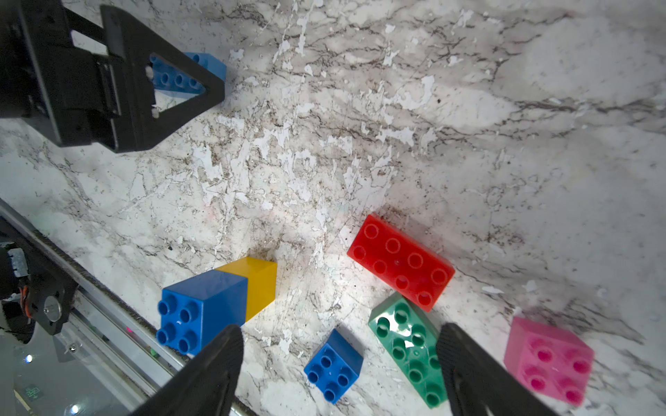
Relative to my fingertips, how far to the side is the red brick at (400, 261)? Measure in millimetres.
Close to 43 mm to the right.
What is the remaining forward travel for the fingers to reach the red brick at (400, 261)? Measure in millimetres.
Looks like 60 mm.
